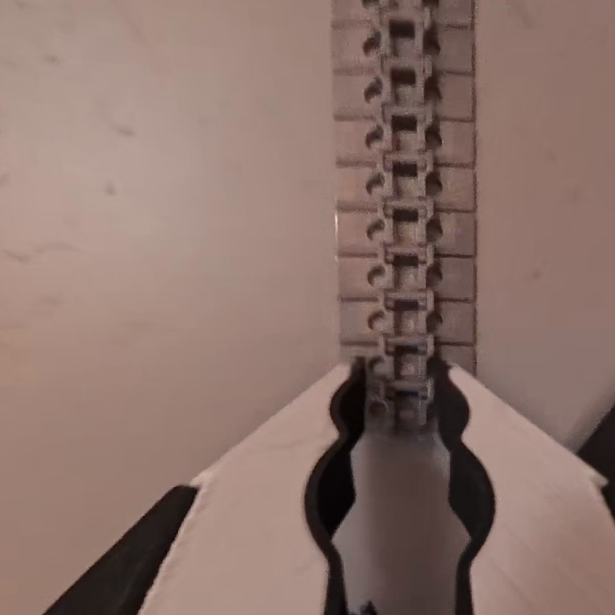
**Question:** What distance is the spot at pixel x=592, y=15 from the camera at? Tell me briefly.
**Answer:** About 17.0 centimeters.

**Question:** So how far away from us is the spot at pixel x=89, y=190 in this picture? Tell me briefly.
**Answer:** About 18.1 centimeters from the camera.

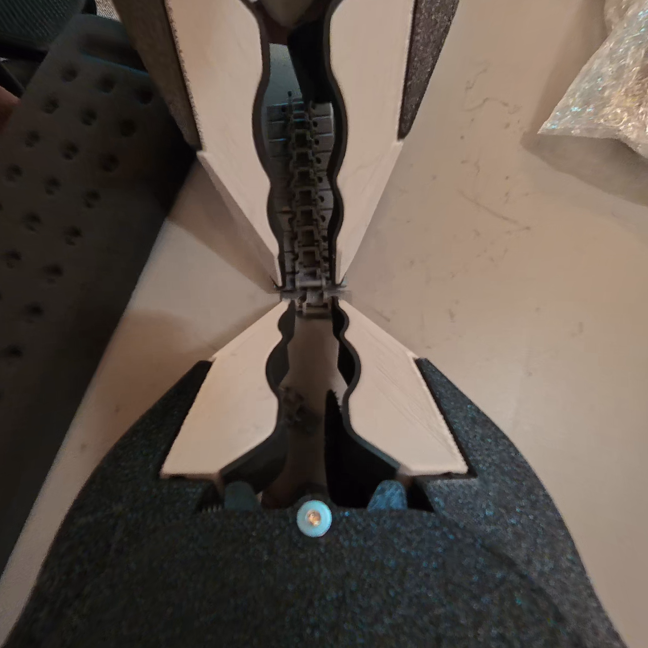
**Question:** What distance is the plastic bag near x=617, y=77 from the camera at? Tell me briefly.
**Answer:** About 15.2 centimeters.

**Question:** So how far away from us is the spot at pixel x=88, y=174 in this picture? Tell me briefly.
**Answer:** About 15.2 centimeters from the camera.

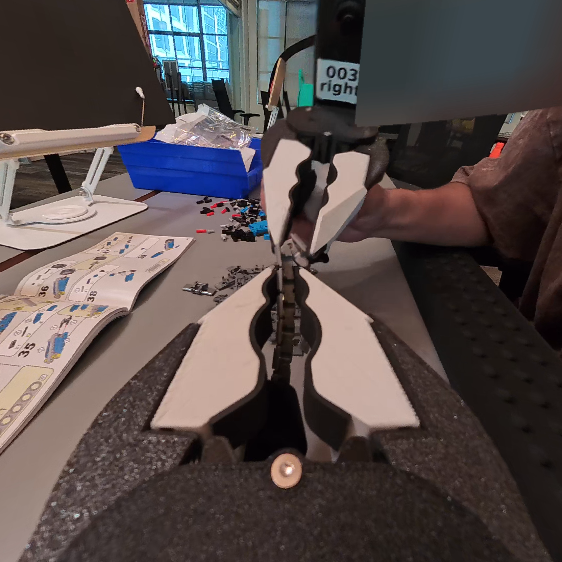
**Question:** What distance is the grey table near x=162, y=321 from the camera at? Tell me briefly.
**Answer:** About 27.6 centimeters.

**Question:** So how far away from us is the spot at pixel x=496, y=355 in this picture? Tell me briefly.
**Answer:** About 22.4 centimeters from the camera.

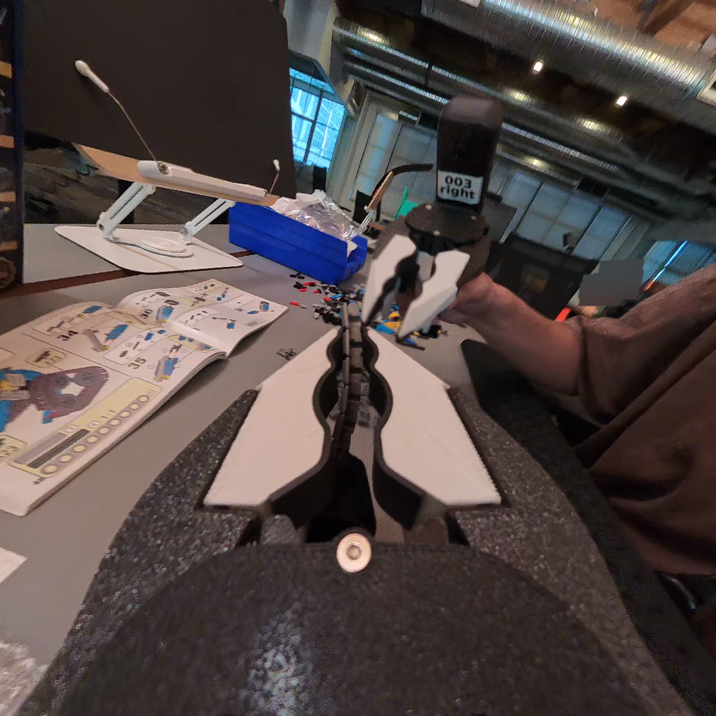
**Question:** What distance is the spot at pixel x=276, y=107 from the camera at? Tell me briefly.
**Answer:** About 53.4 centimeters.

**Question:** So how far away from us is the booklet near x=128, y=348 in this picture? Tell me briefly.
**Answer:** About 25.0 centimeters from the camera.

